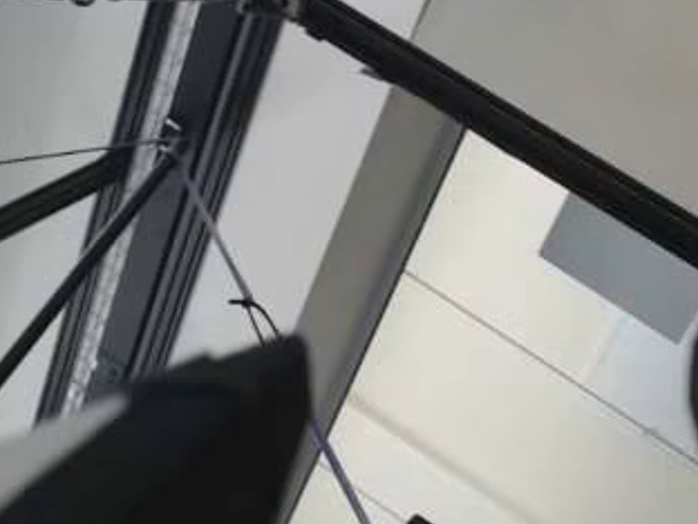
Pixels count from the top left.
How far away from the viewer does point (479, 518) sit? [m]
2.69 m
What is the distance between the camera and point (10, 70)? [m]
2.27 m
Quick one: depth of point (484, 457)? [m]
2.66 m
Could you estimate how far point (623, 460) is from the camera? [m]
2.55 m
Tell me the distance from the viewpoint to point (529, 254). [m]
2.52 m
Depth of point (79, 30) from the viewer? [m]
2.19 m
